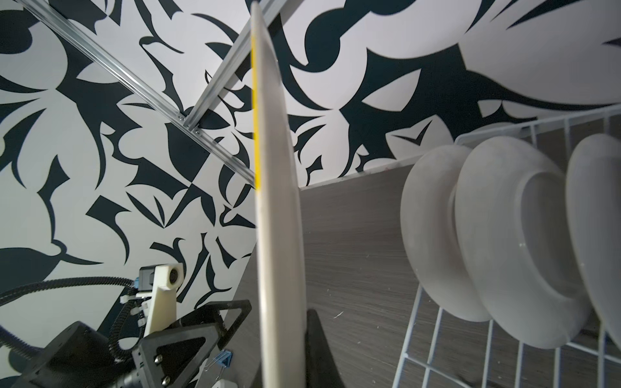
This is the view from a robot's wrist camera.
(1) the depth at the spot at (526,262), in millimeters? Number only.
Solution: 189
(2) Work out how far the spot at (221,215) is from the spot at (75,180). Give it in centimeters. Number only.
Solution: 40.0
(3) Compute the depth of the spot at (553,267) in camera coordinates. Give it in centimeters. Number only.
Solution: 19.5
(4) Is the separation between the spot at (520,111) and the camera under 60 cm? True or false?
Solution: True
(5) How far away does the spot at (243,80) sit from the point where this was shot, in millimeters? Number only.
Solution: 542
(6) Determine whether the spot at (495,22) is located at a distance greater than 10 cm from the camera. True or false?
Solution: True
